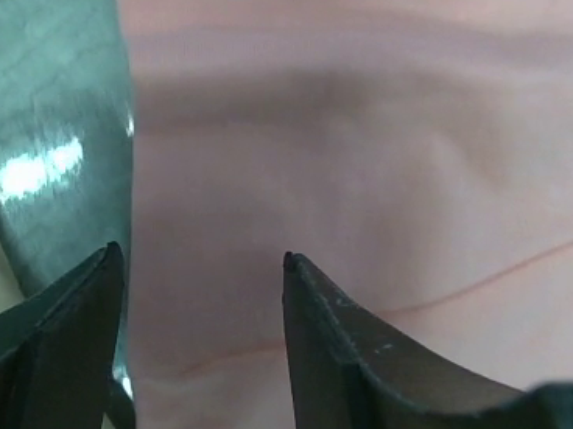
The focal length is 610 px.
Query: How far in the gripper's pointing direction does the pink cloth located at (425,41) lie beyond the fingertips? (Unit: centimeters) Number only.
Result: 4.6
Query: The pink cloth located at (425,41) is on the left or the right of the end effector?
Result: right
